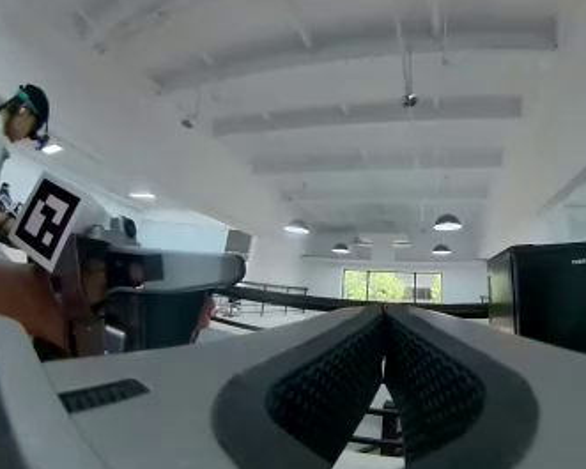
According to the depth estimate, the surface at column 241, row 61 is 3.3 meters from the camera.
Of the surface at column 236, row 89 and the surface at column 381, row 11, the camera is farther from the surface at column 236, row 89.
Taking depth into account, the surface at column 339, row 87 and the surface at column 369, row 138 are 1.3 meters apart.
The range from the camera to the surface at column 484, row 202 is 5.5 meters.
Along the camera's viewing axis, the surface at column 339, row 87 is 3.4 meters out.
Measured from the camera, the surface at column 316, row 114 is 4.3 meters away.
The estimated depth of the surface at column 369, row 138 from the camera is 4.5 meters.
